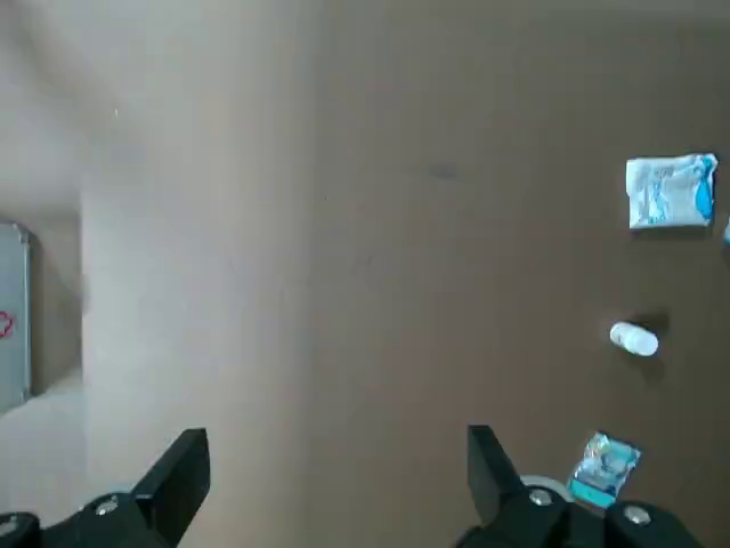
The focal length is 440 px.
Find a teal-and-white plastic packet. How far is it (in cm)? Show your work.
Location: (605, 468)
Opposite edges: (579, 460), (626, 482)
Apparent span = √((626 − 579)² + (482 − 460)²) = 52 px
True span ≈ 7.6 cm
Distance = focal length × true span ÷ apparent span = 440 × 7.6 ÷ 52 = 64.3 cm
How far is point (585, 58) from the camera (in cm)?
57.0
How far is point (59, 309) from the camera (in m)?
0.615
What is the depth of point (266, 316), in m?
0.612
